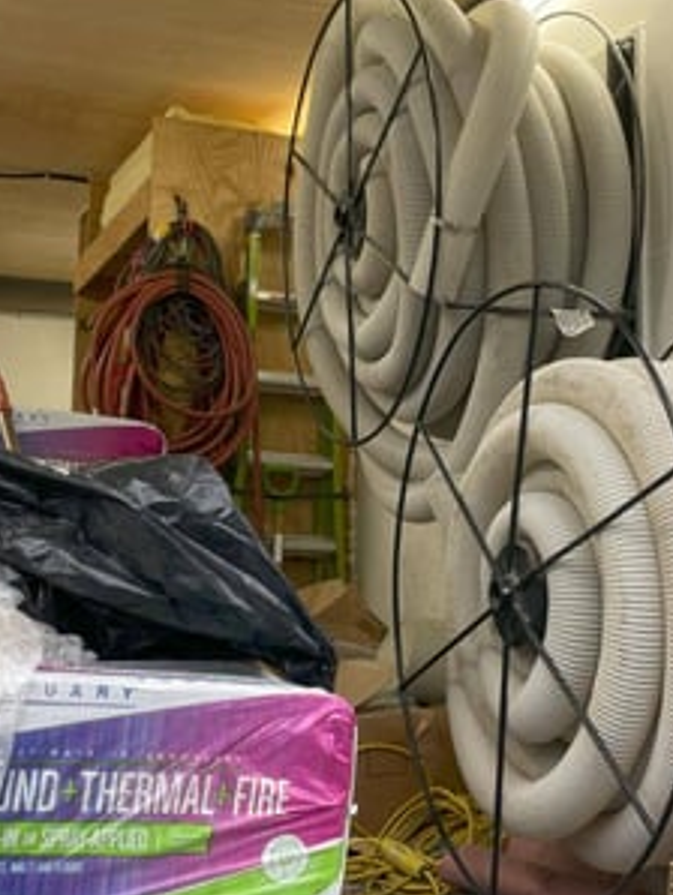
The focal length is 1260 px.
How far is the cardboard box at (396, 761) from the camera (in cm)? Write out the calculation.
Edges: (376, 706), (376, 833)
Actual size ≈ 28.1 cm
Size in pixels = 833 - 706 = 127 px
Depth = focal length × actual size / size in pixels = 1260 × 28.1 / 127 = 278.8 cm
